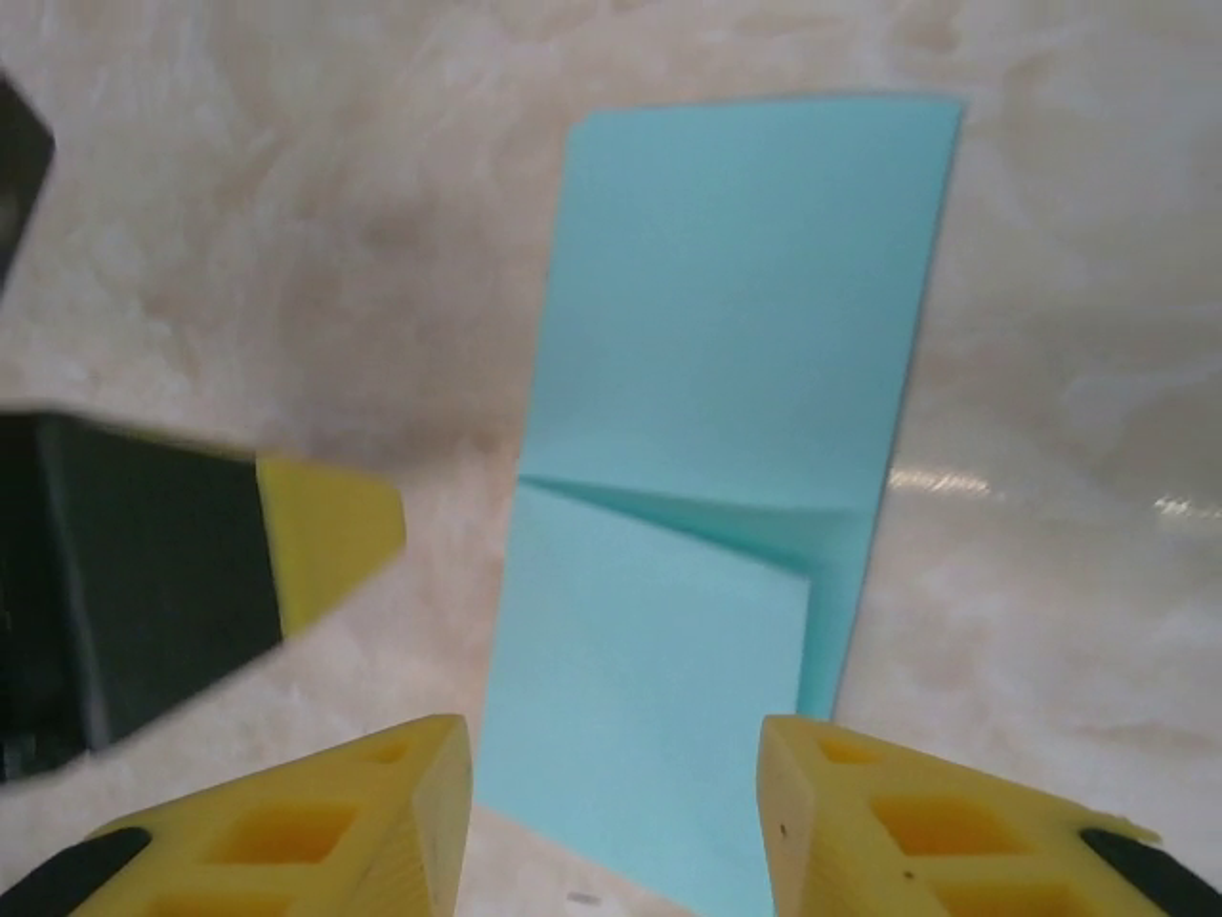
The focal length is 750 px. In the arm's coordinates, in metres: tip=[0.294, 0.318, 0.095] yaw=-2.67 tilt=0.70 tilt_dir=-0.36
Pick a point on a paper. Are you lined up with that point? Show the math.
Paper: pixel (736, 365)
Where the gripper would land if it went straight down: (800, 639)
Gap right in the picture ≈ -0.014 m
Gap up in the picture ≈ 0.062 m
Picture right, in the arm's axes = (cos(yaw), sin(yaw)) = (cos(-2.67), sin(-2.67)) = (-0.891, -0.454)
Picture up, in the arm's axes = (-sin(yaw), cos(yaw)) = (0.454, -0.891)
Move = gap right * picture right + gap up * picture up = -0.014 * (-0.891, -0.454) + 0.062 * (0.454, -0.891) = (0.041, -0.049) m
New position = tip + move = (0.294, 0.318) + (0.041, -0.049) = (0.335, 0.269) m
Distance to move = sqrt(0.041^2 + (-0.049)^2) = 0.064 m
Lined up (within 0.02 m)? 0.064 >= 0.02, so no
